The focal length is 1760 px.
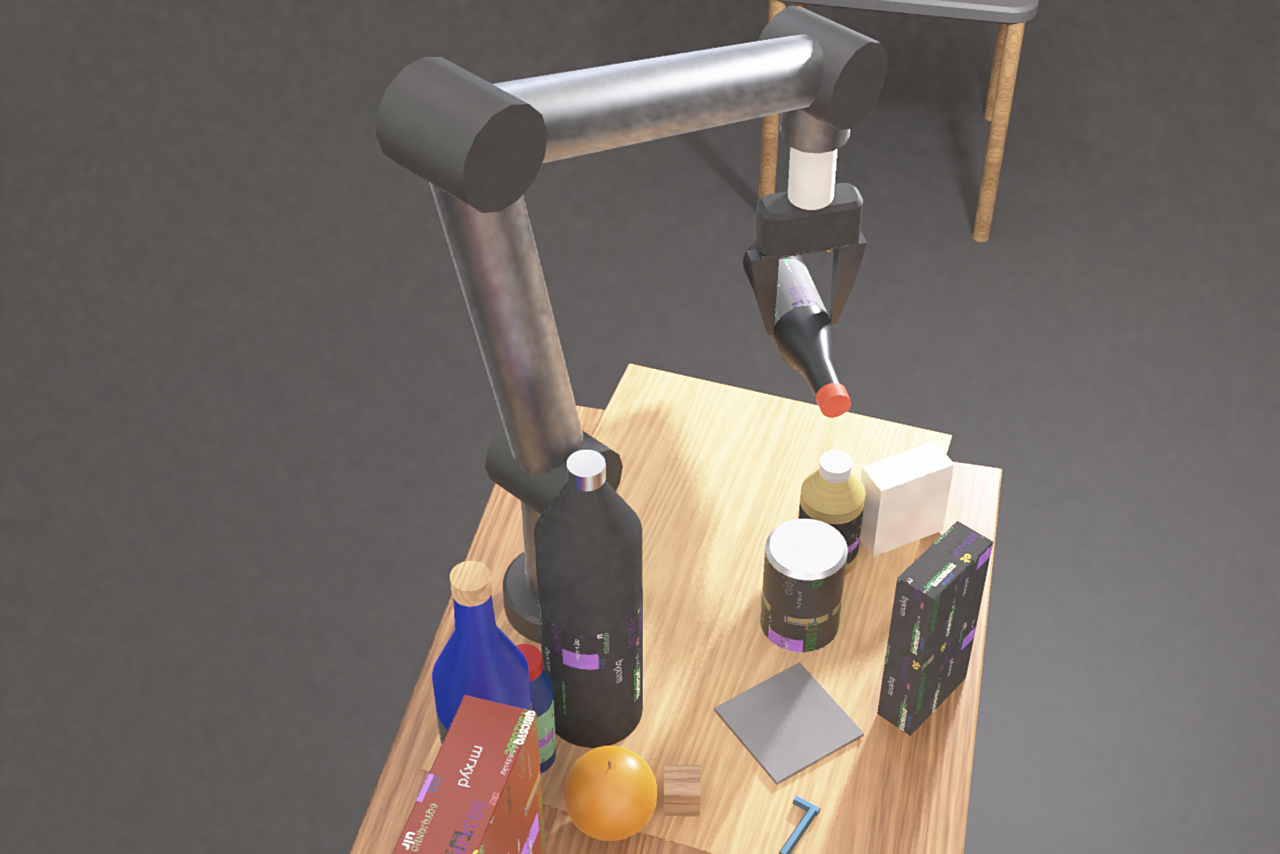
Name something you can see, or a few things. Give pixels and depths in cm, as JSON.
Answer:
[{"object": "can", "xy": [802, 585], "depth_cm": 156.2}, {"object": "hex key", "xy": [801, 825], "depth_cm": 148.7}]

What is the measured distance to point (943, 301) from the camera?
9.692 feet

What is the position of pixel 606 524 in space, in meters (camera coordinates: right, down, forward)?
(-0.026, 0.077, 1.388)

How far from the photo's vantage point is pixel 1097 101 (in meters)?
3.388

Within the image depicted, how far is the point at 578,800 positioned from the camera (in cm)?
144.8

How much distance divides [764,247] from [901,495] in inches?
10.60

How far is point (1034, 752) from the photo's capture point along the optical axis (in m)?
2.290

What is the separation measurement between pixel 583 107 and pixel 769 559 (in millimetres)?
479

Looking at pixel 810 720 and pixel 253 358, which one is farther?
pixel 253 358

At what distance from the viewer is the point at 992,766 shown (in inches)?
89.54

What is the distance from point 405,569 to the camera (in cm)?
252.3

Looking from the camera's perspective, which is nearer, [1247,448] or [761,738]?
[761,738]

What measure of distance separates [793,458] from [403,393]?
3.659ft

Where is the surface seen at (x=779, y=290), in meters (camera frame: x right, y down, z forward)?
(0.141, -0.138, 1.779)

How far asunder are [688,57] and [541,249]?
5.481 ft

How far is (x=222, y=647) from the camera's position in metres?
2.420

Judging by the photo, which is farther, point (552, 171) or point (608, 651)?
point (552, 171)

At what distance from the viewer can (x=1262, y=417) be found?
2747 millimetres
